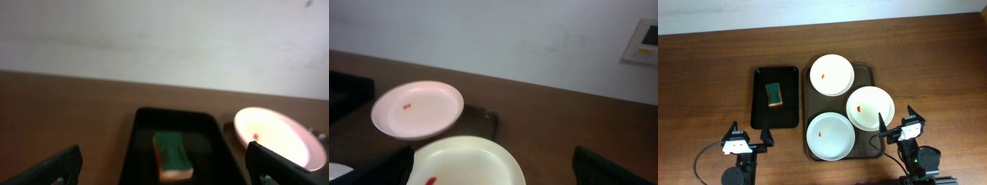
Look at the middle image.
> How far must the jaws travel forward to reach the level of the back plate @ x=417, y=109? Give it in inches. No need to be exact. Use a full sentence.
Counting only the direction the gripper points, the back plate @ x=417, y=109 is ahead of the jaw tips by 10 inches.
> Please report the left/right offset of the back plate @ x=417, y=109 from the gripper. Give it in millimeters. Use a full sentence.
The side offset from the fingertips to the back plate @ x=417, y=109 works out to 176 millimeters to the left.
